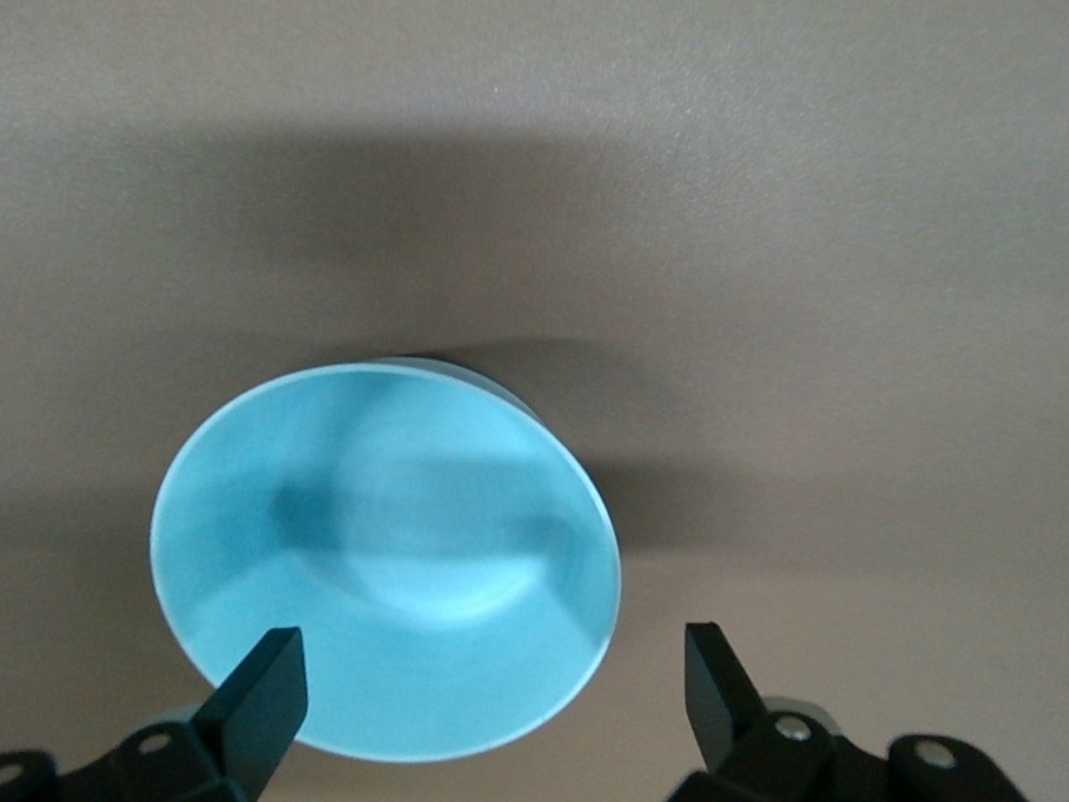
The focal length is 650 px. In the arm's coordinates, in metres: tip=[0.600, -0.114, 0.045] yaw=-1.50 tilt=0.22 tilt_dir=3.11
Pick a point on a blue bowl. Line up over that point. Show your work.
Blue bowl: at (376, 562)
Going straight down, the gripper lands at: (506, 542)
Error right in the picture ≈ -0.043 m
Error up in the picture ≈ -0.007 m
Picture right, in the arm's axes = (cos(yaw), sin(yaw)) = (cos(-1.50), sin(-1.50)) = (0.071, -0.997)
Picture up, in the arm's axes = (-sin(yaw), cos(yaw)) = (0.997, 0.071)
Move = error right · picture right + error up · picture up = -0.043 · (0.071, -0.997) + (-0.007) · (0.997, 0.071) = (-0.010, 0.042) m
New position = tip + move = (0.600, -0.114) + (-0.010, 0.042) = (0.590, -0.072) m
Distance to move = √((-0.010)² + 0.042²) = 0.043 m
Lined up before moving (within 0.02 m)? 0.043 ≥ 0.02, so no
